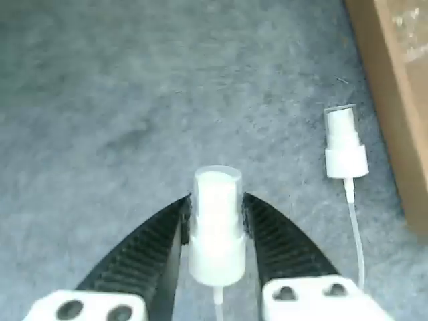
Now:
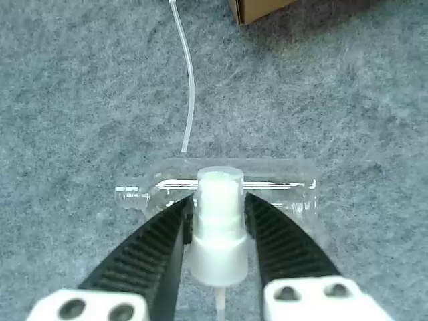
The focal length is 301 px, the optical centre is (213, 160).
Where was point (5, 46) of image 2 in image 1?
[162, 198]
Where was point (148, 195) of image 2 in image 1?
out of view
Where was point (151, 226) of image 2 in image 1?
on the gripper
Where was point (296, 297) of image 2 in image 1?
on the gripper
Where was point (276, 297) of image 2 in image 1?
on the gripper
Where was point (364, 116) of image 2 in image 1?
out of view
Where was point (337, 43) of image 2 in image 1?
out of view
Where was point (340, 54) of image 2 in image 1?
out of view
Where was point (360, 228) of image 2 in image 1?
out of view
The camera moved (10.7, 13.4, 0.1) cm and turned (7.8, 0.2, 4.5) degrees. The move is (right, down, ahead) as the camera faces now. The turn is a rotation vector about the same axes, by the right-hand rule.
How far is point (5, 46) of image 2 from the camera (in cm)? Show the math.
In image 1: (162, 198)
Lens distortion: small
With the camera's turn undone = (162, 198) rotated by (-7.8, -0.2, -4.5) degrees = (164, 245)
Parallax in y = 245 - 46 = 199 px
Pixels from centre = 245 - 160 = 85 px
Depth = (focal length * move down - pixels from centre * move ahead) / parallax = (301 * 13.4 - 85 * 0.1) / 199 = (4033.4 - 8.5) / 199 = 4024.9 / 199 = 20.2 cm
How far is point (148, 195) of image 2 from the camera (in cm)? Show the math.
In image 1: out of view, so can't triangulate
Depth by eye ≈ 19.7 cm
